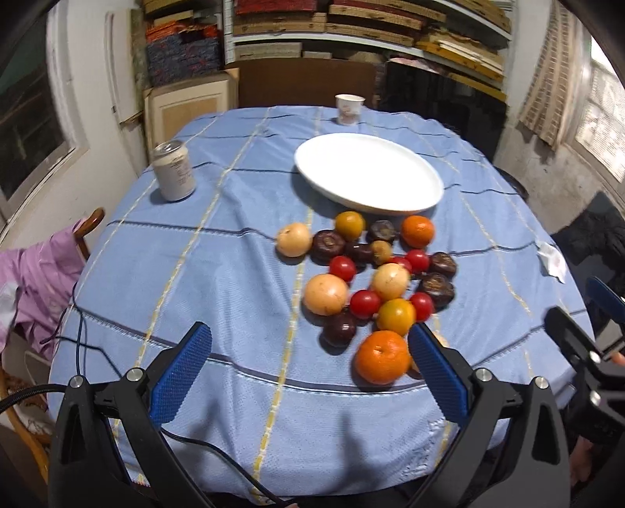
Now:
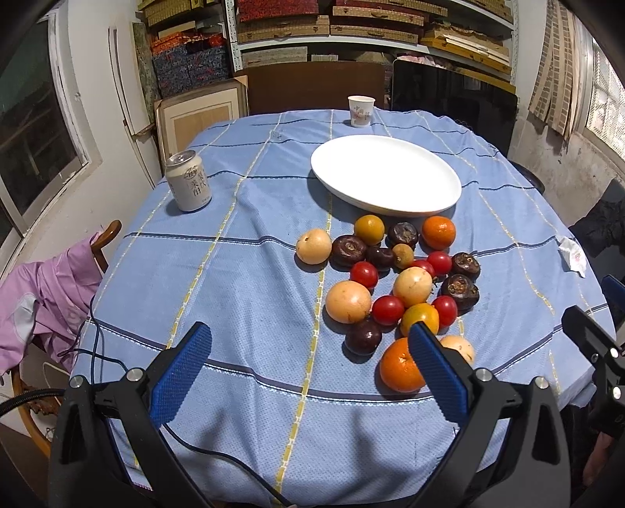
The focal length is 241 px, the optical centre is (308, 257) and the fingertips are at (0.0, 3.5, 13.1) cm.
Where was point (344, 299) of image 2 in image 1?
[321, 292]
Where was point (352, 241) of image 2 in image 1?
[331, 236]
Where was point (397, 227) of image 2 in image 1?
[377, 224]
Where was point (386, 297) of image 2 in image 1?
[363, 291]
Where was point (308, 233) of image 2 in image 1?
[288, 226]
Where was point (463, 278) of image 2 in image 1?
[440, 276]
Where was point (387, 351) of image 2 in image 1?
[363, 343]
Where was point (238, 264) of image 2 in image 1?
[219, 255]
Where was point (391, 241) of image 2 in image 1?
[370, 238]
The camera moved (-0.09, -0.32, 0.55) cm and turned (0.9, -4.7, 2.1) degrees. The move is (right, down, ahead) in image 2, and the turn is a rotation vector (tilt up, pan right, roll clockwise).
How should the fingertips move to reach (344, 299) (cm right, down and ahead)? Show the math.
Same point in image 1: (321, 292)
Lens distortion: small
With the camera's turn undone = (321, 292) rotated by (-0.9, 4.7, -2.1) degrees = (342, 295)
Parallax in y = 295 - 299 = -4 px, too small to triangulate
Depth ≈ 21.3 cm
Right of the camera = (x - centre x) * depth / focal length = (344 - 308) * 21.3 / 241 = 3.2 cm
Down from the camera = (y - centre y) * depth / focal length = (299 - 257) * 21.3 / 241 = 3.7 cm
Offset = (right, down, depth) - fingertips = (3.2, 3.7, 21.3) - (0.0, 3.5, 13.1) = (3.2, 0.2, 8.2) cm
Between the fingers? no
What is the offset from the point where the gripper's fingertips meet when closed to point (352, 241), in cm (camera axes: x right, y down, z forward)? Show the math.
Same point in image 1: (331, 236)
Lens distortion: small
With the camera's turn undone = (331, 236) rotated by (-0.9, 4.7, -2.1) degrees = (350, 238)
Parallax in y = 238 - 241 = -3 px, too small to triangulate
Depth ≈ 27.4 cm
Right of the camera = (x - centre x) * depth / focal length = (352 - 308) * 27.4 / 241 = 5.0 cm
Down from the camera = (y - centre y) * depth / focal length = (241 - 257) * 27.4 / 241 = -1.8 cm
Offset = (right, down, depth) - fingertips = (5.0, -1.8, 27.4) - (0.0, 3.5, 13.1) = (5.0, -5.3, 14.3) cm
Between the fingers? no
